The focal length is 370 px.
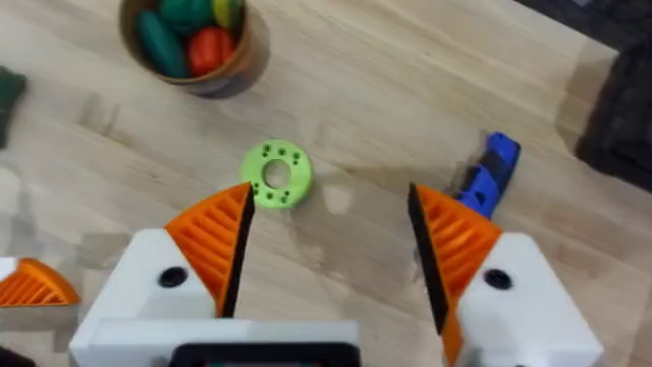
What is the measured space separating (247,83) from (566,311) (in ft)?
1.494

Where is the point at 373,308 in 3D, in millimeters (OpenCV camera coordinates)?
(57, 173, 494)

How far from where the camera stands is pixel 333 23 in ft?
1.655

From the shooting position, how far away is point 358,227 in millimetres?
496

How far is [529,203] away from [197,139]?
0.455m

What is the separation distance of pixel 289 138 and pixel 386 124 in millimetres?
131

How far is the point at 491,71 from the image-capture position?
0.512 metres

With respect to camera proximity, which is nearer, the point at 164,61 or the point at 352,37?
the point at 164,61

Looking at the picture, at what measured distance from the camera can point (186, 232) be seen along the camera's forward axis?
0.546 feet

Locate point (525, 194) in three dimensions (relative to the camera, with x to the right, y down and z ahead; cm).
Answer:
(26.6, 2.2, 50.9)

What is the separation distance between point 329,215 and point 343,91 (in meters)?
0.168

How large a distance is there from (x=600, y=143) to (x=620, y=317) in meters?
0.247

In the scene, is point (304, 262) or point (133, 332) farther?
point (304, 262)

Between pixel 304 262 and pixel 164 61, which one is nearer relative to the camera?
pixel 164 61

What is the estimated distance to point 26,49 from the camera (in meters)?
0.483

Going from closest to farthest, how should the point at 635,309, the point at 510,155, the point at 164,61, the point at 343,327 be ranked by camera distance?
the point at 343,327 → the point at 164,61 → the point at 510,155 → the point at 635,309

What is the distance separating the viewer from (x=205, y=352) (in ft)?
0.339

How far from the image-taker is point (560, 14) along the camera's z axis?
572 millimetres

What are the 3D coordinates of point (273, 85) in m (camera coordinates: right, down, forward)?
(-0.076, -0.124, 0.497)

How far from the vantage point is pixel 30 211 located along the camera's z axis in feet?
1.564

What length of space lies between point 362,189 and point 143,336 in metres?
0.402

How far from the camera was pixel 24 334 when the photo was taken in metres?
0.472

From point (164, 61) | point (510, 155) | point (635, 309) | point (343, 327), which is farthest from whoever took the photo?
point (635, 309)
